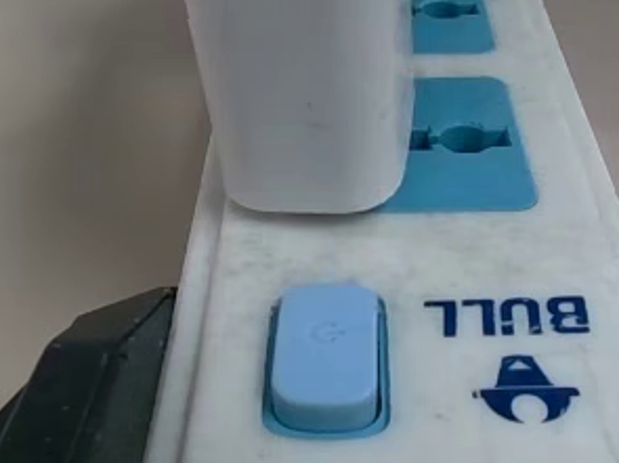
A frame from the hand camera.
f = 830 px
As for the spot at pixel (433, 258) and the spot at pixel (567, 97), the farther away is the spot at pixel (567, 97).
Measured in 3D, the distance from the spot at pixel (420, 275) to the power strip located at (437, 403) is 0.7 inches.
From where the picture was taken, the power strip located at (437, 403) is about 3.3 inches away.
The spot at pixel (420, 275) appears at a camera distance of 3.9 inches.
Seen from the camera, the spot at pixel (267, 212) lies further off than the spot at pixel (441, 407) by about 0.8 inches.
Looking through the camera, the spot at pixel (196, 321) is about 3.8 inches away.
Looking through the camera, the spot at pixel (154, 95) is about 7.3 inches away.
